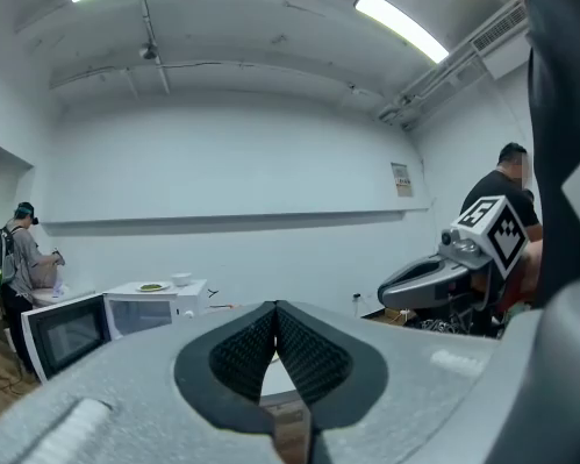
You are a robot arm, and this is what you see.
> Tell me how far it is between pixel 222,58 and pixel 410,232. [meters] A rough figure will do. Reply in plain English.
The straight-line distance between pixel 222,58 and pixel 410,232 is 3.54 meters.
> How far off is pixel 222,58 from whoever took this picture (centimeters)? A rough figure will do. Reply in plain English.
From the lens, pixel 222,58 is about 132 centimeters away.
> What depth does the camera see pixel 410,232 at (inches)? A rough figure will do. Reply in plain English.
From the lens, pixel 410,232 is about 102 inches away.
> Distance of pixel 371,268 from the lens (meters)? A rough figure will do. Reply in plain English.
In this image, the depth of pixel 371,268 is roughly 2.32 meters.
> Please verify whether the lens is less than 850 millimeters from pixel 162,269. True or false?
False
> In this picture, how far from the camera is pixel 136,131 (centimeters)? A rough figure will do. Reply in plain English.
The camera sees pixel 136,131 at a depth of 139 centimeters.
